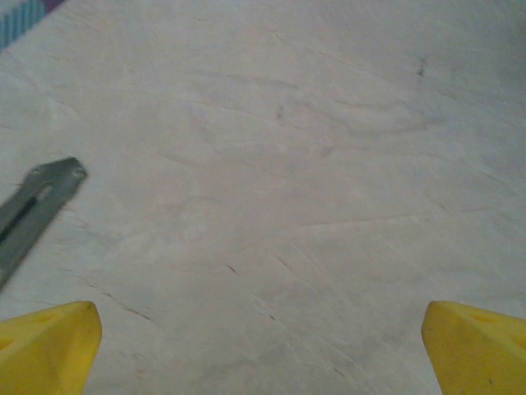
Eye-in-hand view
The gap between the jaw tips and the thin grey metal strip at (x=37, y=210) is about 5.3 in.
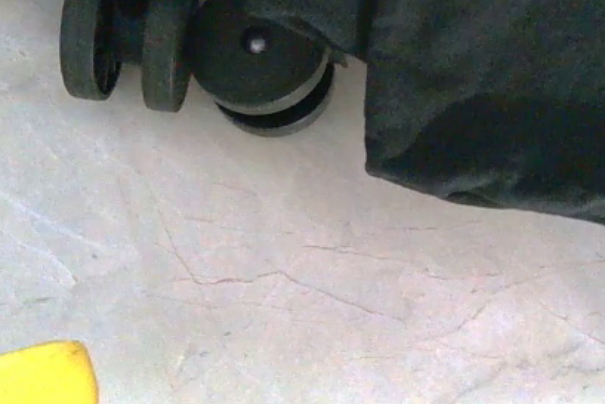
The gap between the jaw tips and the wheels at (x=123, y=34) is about 7.1 in.
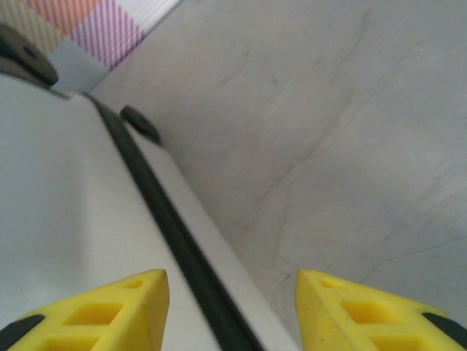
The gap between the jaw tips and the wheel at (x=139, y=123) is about 12.0 in.
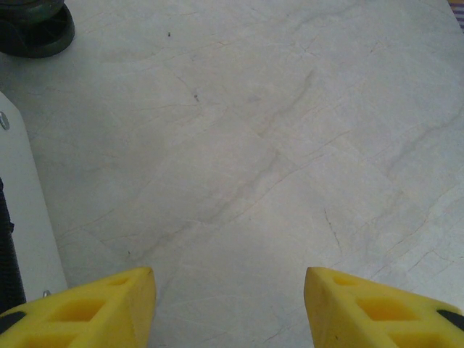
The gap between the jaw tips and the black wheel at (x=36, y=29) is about 8.9 in.
